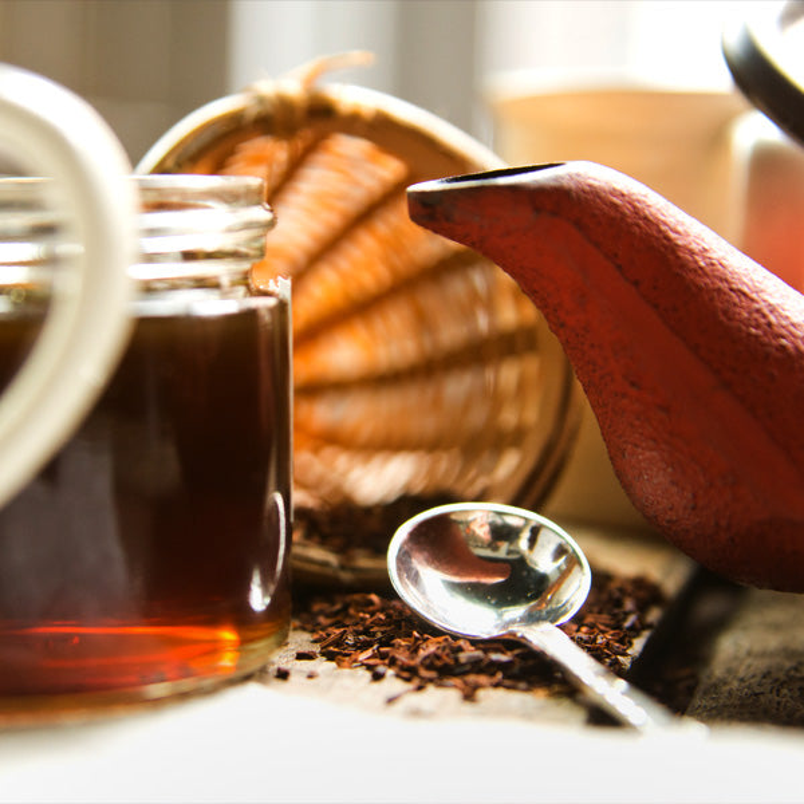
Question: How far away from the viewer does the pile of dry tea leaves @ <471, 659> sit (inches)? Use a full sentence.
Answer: The pile of dry tea leaves @ <471, 659> has a depth from the camera of 11.2 in.

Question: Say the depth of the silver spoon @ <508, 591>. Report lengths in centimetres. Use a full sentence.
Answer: Measured from the camera, the silver spoon @ <508, 591> is 29.9 cm away.

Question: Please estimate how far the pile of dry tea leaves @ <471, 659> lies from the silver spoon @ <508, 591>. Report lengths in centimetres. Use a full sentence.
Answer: The distance of the pile of dry tea leaves @ <471, 659> from the silver spoon @ <508, 591> is about 2.0 cm.

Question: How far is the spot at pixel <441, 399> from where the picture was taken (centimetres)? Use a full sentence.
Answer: Measured from the camera, the spot at pixel <441, 399> is 41.3 cm away.

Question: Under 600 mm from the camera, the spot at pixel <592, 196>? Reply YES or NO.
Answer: YES.

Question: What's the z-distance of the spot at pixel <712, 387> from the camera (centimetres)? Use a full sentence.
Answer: The spot at pixel <712, 387> is at a depth of 27.2 cm.

